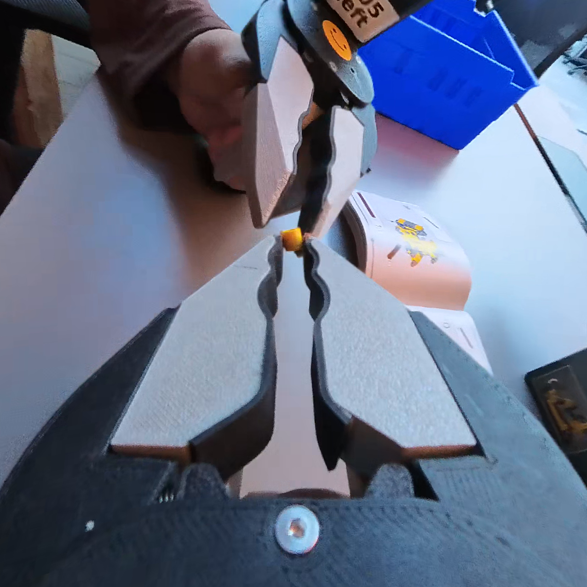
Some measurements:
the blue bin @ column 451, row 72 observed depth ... 37.6 centimeters
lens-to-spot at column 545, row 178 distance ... 52.3 centimeters
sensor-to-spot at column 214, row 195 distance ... 27.4 centimeters
